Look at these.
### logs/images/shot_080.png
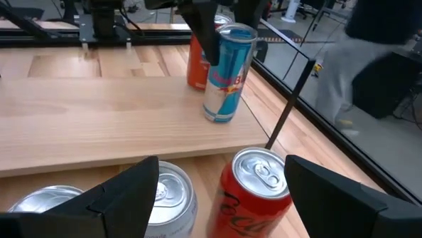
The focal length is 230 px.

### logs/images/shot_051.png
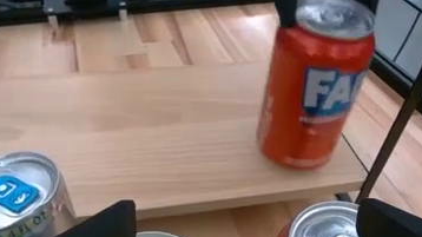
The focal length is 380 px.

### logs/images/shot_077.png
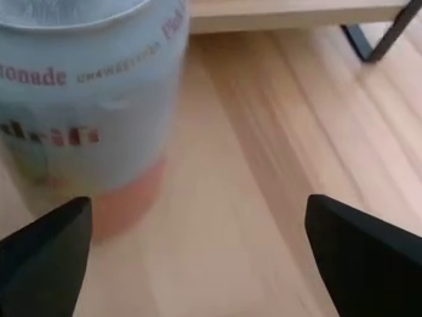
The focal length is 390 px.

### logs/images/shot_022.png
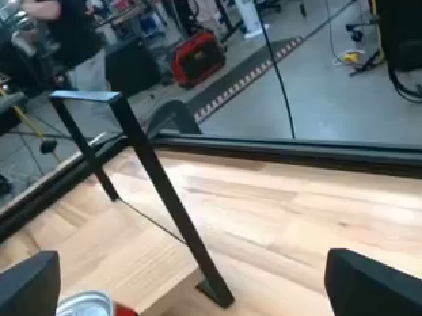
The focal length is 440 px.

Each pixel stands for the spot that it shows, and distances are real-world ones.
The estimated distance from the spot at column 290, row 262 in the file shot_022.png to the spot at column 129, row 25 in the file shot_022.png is 444.9 centimeters.
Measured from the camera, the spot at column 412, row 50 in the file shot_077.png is 27.0 centimeters away.
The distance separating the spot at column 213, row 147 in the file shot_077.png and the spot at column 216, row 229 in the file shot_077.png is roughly 4.3 centimeters.
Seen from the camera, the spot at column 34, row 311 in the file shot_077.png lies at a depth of 6.8 centimeters.
